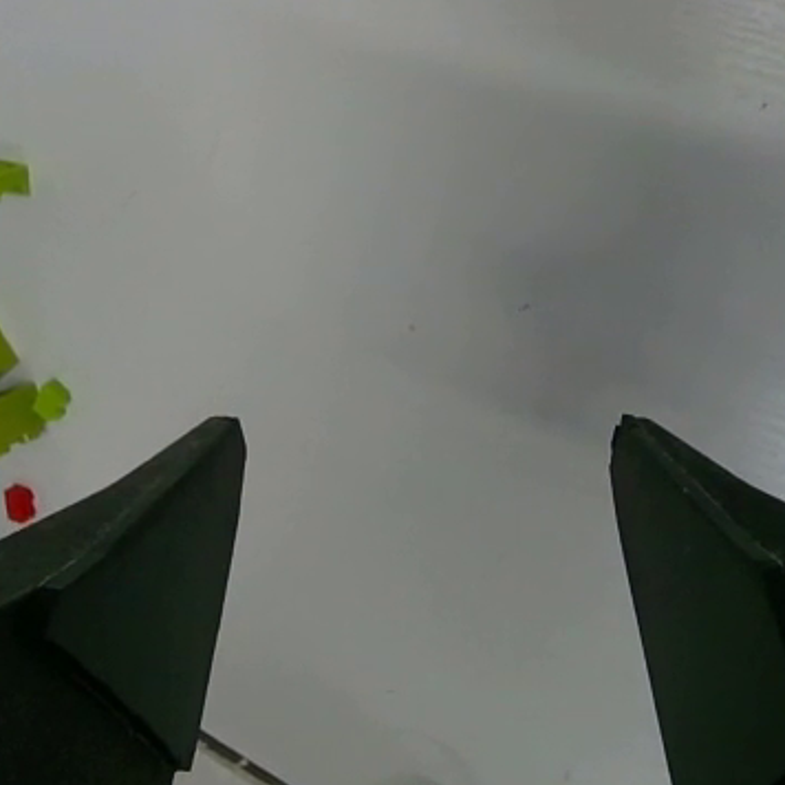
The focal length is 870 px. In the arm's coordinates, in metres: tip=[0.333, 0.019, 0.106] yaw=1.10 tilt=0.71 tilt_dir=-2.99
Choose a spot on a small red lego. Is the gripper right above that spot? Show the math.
Small red lego: pixel (16, 495)
Where the gripper would land: (613, 276)
Gap right in the image: about -0.277 m
Gap up in the image: about -0.137 m
Image right, in the arm's axes = (cos(yaw), sin(yaw)) = (cos(1.10), sin(1.10)) = (0.454, 0.891)
Image up, in the arm's axes = (-sin(yaw), cos(yaw)) = (-0.891, 0.454)
Move = gap right * image right + gap up * image up = -0.277 * (0.454, 0.891) + (-0.137) * (-0.891, 0.454) = (-0.004, -0.309) m
New position = tip + move = (0.333, 0.019) + (-0.004, -0.309) = (0.329, -0.290) m
Distance to move = sqrt((-0.004)^2 + (-0.309)^2) = 0.309 m
Lined up (within 0.02 m)? 0.309 >= 0.02, so no
